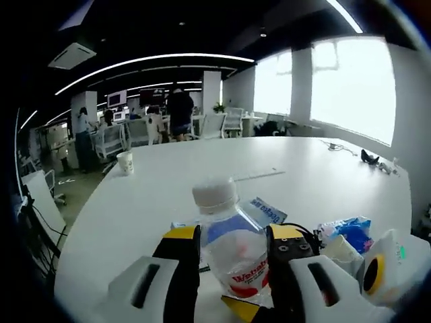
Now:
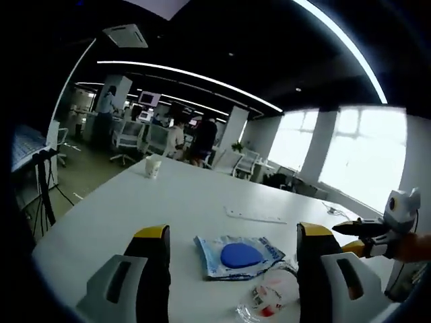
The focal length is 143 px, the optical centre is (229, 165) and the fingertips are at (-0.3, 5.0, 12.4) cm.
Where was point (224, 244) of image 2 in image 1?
[218, 220]
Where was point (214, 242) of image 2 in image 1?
[208, 221]
